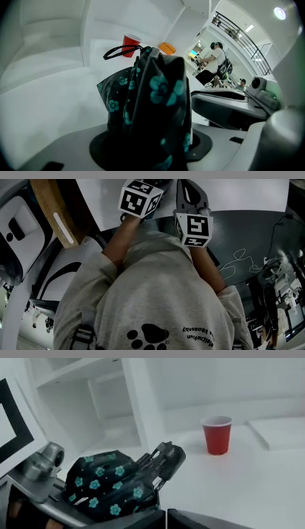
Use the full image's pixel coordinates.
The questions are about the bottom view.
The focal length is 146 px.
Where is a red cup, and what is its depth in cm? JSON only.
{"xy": [218, 433], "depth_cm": 30.8}
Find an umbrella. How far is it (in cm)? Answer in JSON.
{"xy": [109, 483], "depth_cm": 10.3}
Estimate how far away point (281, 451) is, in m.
0.292
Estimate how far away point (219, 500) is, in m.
0.215
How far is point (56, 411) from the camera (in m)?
0.379
